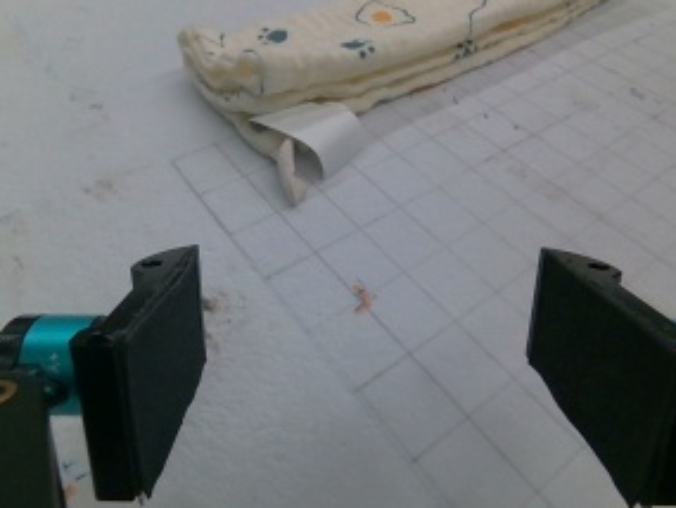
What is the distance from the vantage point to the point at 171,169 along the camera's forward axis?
200mm

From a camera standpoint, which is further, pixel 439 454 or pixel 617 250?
pixel 617 250

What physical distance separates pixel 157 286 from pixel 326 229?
0.105m

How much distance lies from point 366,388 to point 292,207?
75 millimetres

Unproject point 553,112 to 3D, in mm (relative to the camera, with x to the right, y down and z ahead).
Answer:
(100, -65, 242)

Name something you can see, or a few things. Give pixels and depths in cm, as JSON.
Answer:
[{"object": "white care label", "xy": [319, 134], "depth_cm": 19.8}, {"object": "cloth", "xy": [385, 32], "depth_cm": 23.2}]

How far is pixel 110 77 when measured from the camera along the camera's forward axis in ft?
0.787

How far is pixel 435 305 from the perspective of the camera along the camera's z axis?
16.6 centimetres

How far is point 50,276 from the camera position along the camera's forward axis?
6.43 inches

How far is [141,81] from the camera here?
23.9cm

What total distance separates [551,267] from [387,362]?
0.066 m

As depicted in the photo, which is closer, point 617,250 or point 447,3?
point 617,250

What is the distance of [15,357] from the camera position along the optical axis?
0.241ft

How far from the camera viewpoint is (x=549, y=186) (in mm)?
208

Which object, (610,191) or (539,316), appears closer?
(539,316)

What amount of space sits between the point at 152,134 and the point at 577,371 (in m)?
0.186

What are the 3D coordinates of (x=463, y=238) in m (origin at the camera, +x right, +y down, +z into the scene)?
(0.045, -0.005, 0.186)

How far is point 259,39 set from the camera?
239 millimetres
